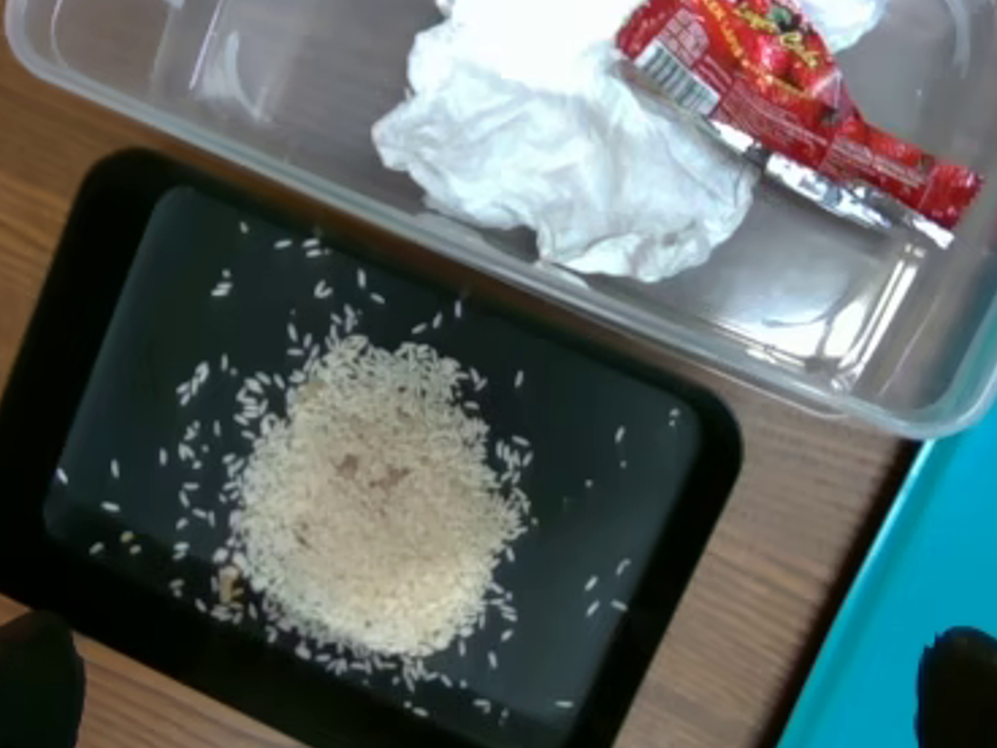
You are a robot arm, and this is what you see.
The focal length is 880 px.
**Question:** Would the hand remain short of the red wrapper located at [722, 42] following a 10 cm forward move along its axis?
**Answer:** Yes

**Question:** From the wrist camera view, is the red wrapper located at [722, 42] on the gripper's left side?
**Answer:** No

